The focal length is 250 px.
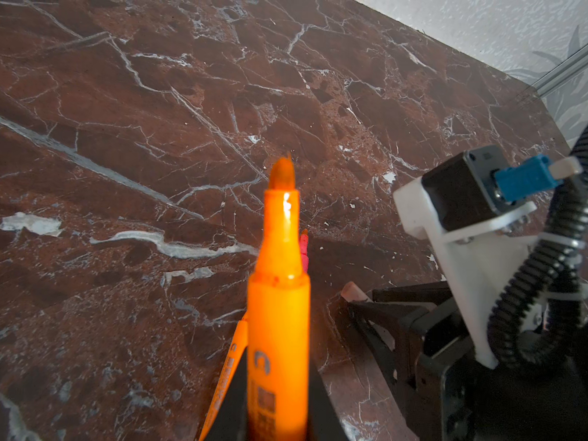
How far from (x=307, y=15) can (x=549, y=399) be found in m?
0.47

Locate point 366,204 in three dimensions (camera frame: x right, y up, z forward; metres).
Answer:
(0.080, 0.017, 0.281)

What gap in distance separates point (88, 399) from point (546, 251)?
0.764 ft

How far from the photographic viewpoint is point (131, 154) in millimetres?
195

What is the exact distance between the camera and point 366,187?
29.1cm

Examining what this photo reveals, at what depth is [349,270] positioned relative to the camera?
0.24 metres

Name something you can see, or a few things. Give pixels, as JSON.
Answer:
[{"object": "orange pen", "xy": [279, 305]}]

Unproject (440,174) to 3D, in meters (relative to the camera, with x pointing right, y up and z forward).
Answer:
(0.072, 0.021, 0.127)

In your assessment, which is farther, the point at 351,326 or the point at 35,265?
the point at 351,326

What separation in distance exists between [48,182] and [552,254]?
0.28 meters

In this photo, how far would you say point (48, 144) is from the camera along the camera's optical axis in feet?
0.57

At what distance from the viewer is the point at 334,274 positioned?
23.0 cm

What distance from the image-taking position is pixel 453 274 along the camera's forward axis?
12.6 centimetres

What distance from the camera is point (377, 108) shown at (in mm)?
361

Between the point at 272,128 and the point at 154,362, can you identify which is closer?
the point at 154,362

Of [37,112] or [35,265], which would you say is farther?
[37,112]

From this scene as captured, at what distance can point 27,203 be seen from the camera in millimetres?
155

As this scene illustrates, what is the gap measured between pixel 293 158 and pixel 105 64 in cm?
19.5
